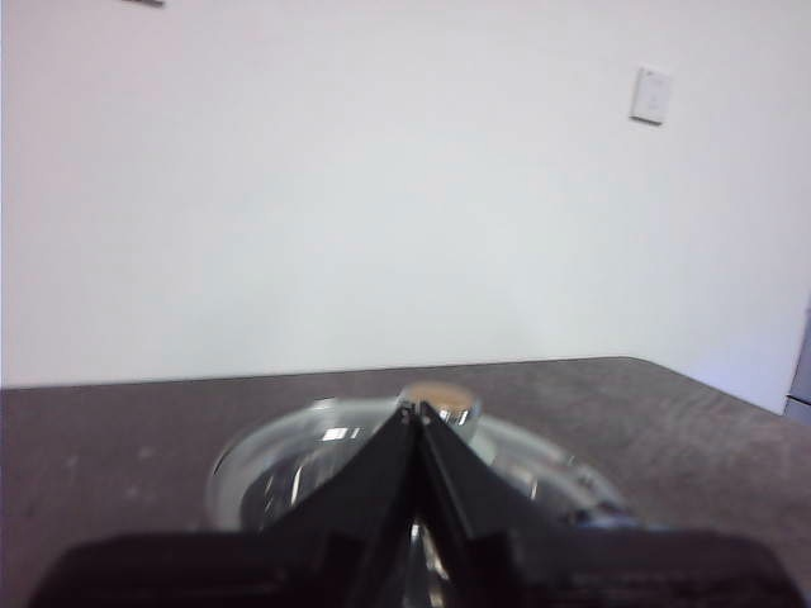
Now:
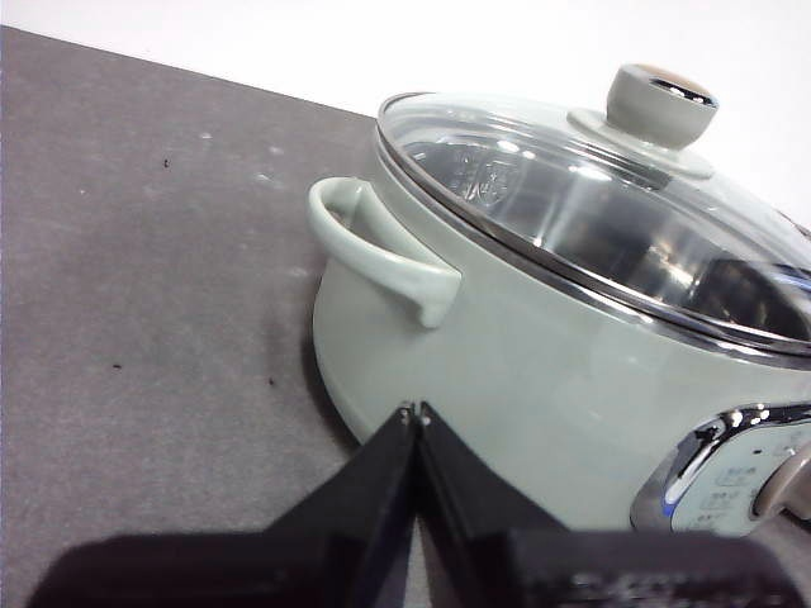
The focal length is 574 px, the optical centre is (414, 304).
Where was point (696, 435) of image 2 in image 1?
out of view
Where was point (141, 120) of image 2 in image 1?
[0, 467]
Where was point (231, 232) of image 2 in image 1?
hidden
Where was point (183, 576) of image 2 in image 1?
on the gripper
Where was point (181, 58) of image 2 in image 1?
[41, 377]
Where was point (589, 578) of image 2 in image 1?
on the gripper
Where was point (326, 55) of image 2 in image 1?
[185, 337]
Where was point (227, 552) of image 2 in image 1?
on the gripper
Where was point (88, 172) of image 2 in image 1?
out of view
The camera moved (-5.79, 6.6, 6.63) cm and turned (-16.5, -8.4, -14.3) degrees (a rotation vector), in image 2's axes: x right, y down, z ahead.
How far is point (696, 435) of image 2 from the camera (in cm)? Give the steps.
Match in image 1: out of view, so can't triangulate
Estimated depth ≈ 19.9 cm
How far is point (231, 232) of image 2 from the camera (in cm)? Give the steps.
Match in image 1: hidden, so can't triangulate
Estimated depth ≈ 41.3 cm
